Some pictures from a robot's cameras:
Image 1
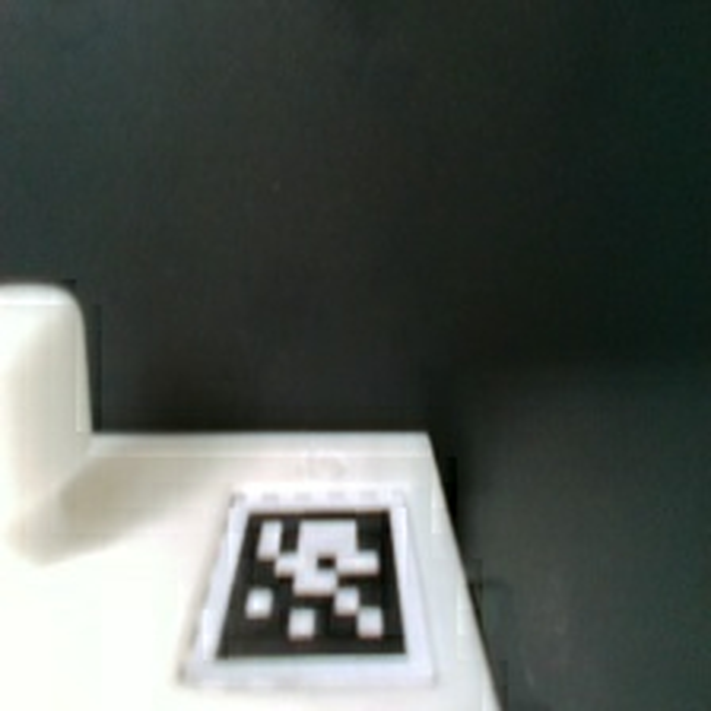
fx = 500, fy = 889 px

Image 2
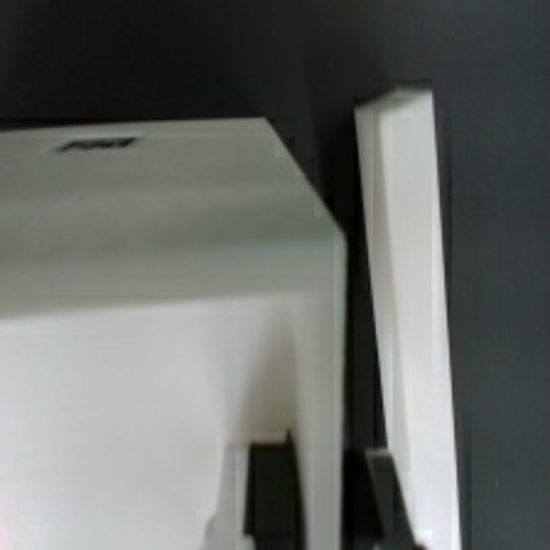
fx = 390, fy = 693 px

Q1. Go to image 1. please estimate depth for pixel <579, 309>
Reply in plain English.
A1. Roughly 85 mm.

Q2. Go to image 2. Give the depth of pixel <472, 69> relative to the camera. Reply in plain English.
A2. Roughly 175 mm from the viewpoint.

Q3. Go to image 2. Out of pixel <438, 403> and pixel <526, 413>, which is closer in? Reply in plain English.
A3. That's pixel <438, 403>.

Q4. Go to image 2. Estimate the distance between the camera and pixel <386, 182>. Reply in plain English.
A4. Somewhere near 149 mm.

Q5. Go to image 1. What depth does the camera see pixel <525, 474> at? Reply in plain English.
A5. Close to 89 mm.

